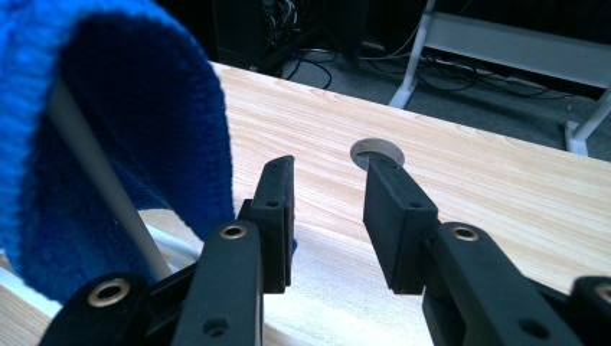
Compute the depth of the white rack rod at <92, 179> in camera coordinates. 10 cm.
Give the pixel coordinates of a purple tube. Not visible.
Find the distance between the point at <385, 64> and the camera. 176 cm.
